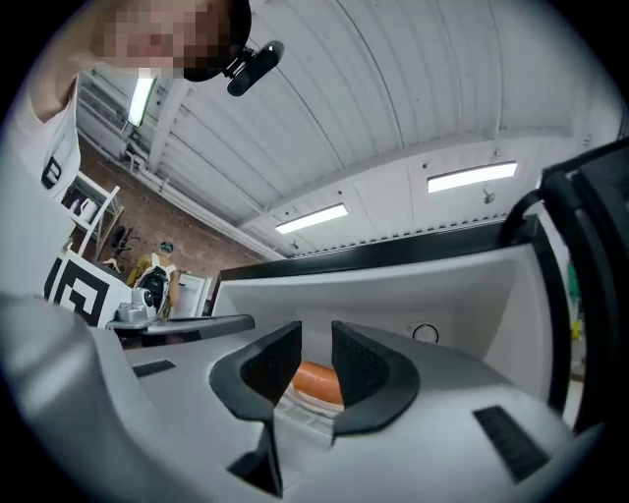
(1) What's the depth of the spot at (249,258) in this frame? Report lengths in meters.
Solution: 3.10 meters
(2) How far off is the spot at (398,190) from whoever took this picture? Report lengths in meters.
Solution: 1.82 meters
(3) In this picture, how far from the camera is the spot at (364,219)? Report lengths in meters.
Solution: 2.48 meters
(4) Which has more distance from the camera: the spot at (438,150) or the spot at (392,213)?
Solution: the spot at (392,213)
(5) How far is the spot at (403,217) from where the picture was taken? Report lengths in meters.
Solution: 2.31 meters
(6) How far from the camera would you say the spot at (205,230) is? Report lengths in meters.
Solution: 2.39 meters
